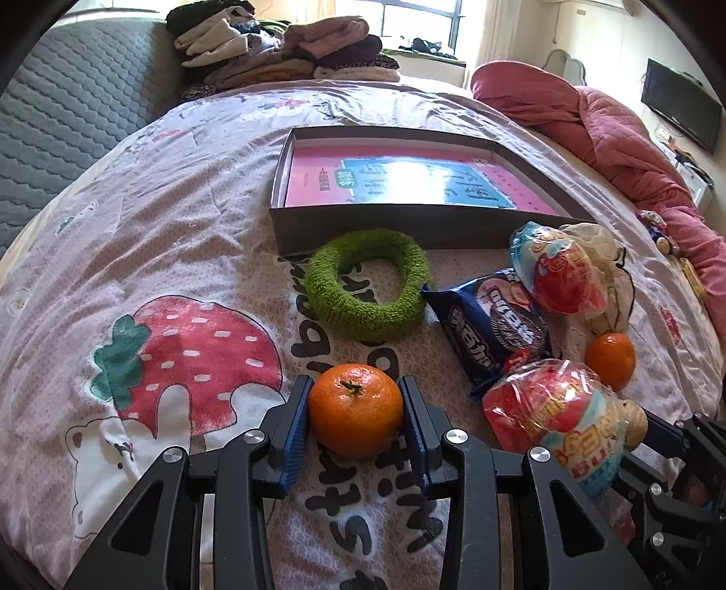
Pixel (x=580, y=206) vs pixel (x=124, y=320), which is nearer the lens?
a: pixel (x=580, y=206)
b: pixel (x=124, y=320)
b
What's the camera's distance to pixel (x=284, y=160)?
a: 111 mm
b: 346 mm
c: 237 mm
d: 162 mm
c
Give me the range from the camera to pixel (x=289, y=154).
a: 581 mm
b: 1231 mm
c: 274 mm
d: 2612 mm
c
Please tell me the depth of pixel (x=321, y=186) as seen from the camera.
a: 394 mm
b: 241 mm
b
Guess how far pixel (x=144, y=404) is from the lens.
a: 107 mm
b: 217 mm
a
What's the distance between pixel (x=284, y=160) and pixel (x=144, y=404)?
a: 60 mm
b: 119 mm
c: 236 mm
c
